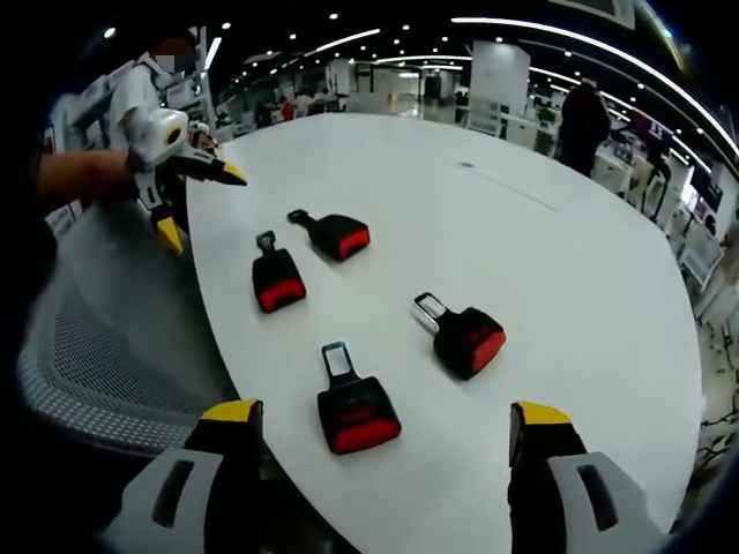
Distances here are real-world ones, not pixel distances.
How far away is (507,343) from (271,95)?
5.240m

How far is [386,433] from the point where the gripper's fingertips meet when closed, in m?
0.043

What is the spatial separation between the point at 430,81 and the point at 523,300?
4.475m

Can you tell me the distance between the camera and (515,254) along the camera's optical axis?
0.296 metres

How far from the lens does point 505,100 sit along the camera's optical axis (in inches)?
82.73

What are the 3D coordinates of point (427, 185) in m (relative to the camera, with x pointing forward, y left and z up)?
(0.445, -0.099, 0.199)

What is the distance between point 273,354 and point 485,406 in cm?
19.0

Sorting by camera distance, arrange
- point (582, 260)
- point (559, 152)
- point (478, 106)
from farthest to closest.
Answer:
point (478, 106)
point (559, 152)
point (582, 260)

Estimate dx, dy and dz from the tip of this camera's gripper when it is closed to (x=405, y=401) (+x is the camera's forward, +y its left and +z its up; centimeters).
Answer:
(5.0, -1.8, -2.7)

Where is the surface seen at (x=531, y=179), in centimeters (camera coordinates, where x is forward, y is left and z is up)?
(51.4, -41.2, 28.6)

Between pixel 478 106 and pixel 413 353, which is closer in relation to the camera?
pixel 413 353

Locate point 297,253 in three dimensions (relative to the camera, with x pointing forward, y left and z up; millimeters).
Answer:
(306, 104, 44)

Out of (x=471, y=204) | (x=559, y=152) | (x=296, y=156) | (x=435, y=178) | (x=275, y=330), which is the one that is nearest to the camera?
(x=275, y=330)

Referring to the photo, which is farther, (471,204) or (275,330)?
(471,204)

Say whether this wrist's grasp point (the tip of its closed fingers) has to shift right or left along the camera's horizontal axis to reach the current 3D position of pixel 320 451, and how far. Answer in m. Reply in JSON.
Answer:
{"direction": "left", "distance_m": 0.046}

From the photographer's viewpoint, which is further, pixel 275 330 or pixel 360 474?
pixel 275 330

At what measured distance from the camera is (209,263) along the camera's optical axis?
11.93 inches

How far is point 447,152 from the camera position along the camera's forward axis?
2.050 feet

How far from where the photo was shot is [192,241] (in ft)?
1.158

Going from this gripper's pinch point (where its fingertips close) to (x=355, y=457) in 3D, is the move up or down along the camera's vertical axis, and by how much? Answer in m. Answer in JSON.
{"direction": "down", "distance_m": 0.061}

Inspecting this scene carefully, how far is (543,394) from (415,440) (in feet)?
0.398

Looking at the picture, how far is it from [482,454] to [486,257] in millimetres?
229

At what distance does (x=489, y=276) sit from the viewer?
0.267m

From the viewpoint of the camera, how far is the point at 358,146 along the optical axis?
26.98 inches

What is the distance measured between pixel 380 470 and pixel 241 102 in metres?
5.359

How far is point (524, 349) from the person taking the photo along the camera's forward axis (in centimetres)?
19.9

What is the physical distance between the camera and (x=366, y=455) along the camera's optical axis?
14.7 centimetres
